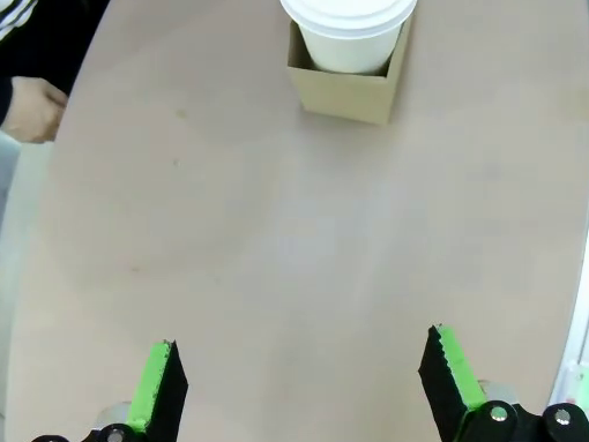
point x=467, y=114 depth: 37.9 centimetres
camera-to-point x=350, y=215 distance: 38.6 centimetres
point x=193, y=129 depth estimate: 42.8 centimetres
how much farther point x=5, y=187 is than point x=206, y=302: 120.9 centimetres
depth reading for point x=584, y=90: 35.8 centimetres
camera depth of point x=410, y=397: 35.2 centimetres
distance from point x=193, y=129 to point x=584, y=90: 42.5 centimetres
